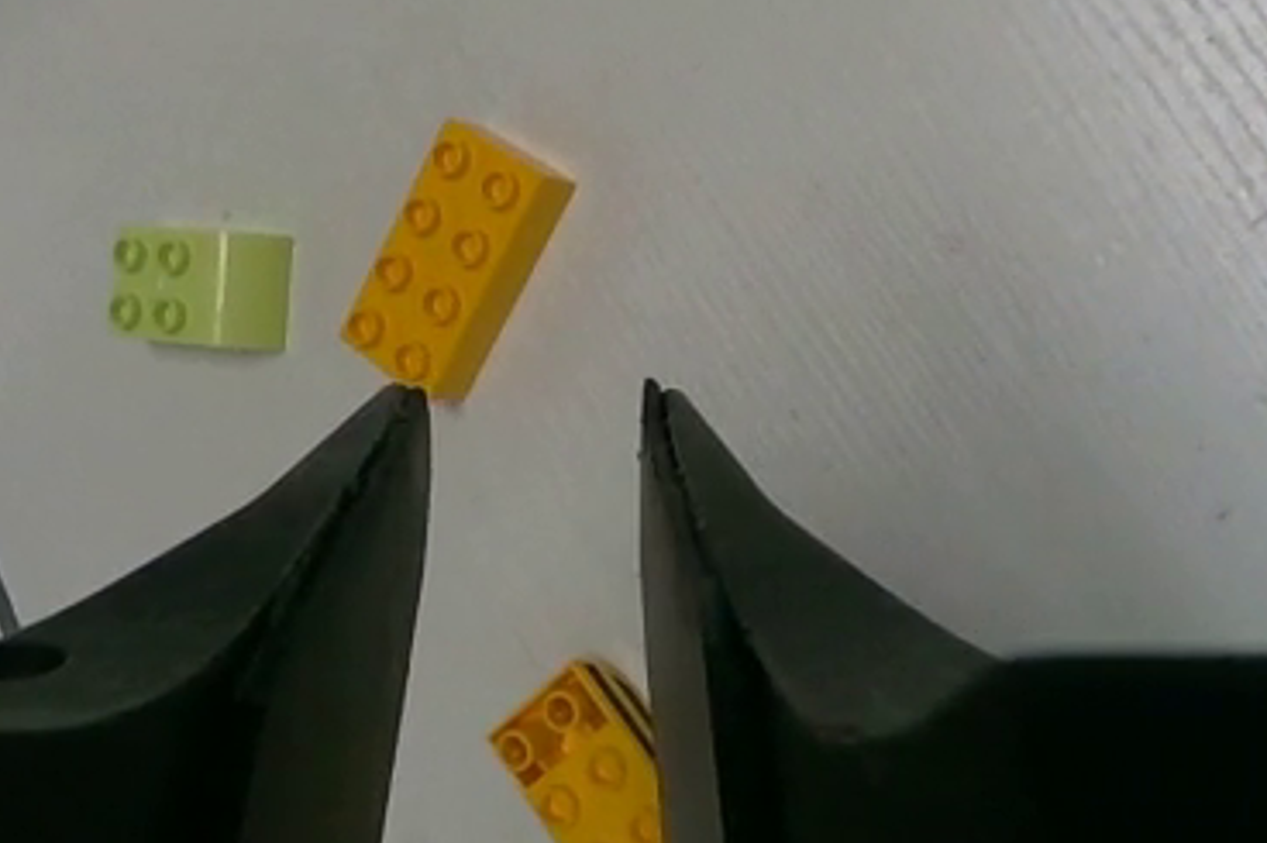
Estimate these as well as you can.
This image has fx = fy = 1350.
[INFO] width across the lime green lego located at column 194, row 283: 0.033 m
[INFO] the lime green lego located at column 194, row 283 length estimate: 0.049 m
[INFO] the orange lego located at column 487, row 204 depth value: 0.327 m
